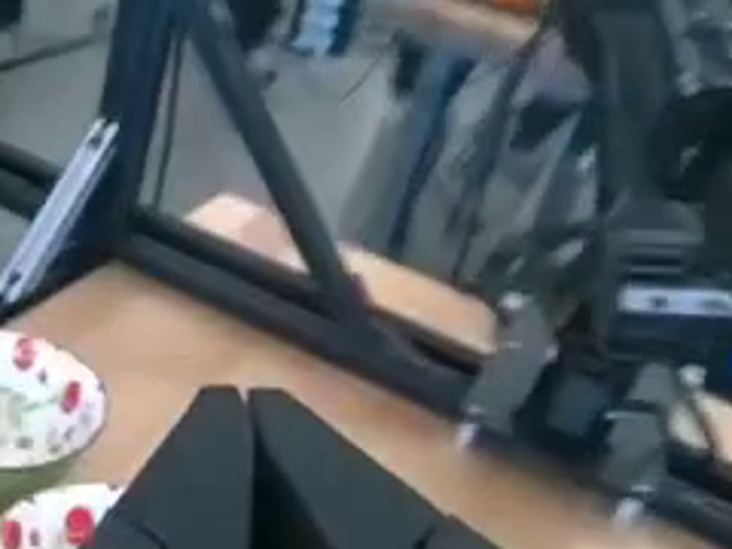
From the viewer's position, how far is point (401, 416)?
81.0cm

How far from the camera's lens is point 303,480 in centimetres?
8.3

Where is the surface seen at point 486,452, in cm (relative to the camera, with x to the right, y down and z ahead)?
(8.8, 13.7, 80.1)

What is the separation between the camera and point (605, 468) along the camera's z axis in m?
0.738

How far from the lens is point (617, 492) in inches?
30.76

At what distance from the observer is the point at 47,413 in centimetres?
60.4

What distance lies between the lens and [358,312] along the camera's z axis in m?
0.826

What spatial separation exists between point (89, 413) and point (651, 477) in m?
0.400

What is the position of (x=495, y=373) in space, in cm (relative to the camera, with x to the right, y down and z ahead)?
(8.7, 7.0, 74.0)

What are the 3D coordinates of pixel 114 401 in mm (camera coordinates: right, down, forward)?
(-182, 92, 701)

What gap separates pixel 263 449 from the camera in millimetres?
89

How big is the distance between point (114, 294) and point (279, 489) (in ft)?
2.608

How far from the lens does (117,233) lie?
84.3 cm

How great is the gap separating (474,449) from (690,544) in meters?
0.160

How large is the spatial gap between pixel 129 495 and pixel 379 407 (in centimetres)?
74.4

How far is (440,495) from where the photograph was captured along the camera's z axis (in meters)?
0.728
